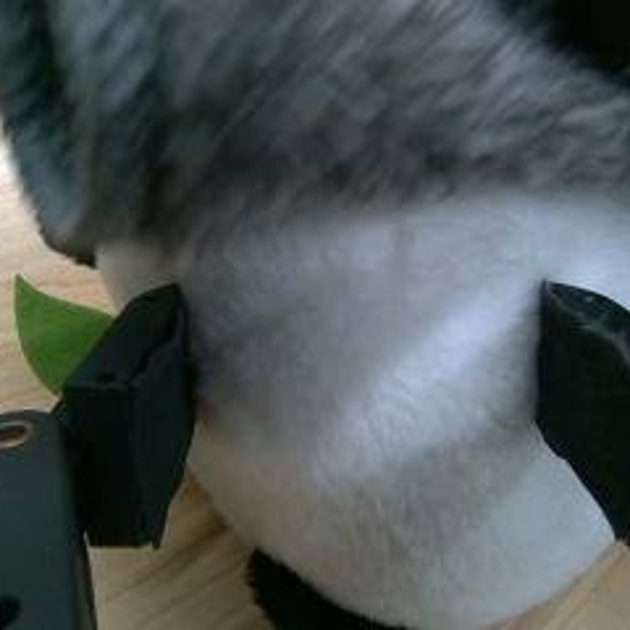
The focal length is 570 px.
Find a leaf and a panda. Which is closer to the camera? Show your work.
Leaf: at (53, 329), depth: about 15.7 cm
Panda: at (381, 460), depth: about 8.9 cm
Depths: 8.9 < 15.7
Answer: panda
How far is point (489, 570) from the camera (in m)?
0.096
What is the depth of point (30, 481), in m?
0.061
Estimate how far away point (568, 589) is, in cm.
17.2
